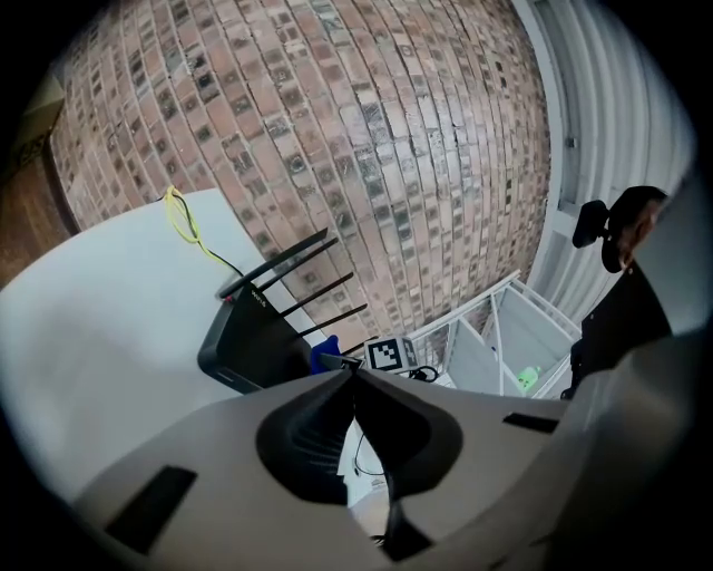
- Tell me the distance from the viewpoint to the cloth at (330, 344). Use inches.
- 15.3 in
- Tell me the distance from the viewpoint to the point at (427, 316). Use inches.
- 37.4 in
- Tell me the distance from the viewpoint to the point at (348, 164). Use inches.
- 17.0 in
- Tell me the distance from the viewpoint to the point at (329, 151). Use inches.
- 15.7 in
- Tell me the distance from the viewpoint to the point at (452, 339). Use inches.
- 44.6 in
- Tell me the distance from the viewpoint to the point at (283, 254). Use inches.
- 9.9 in
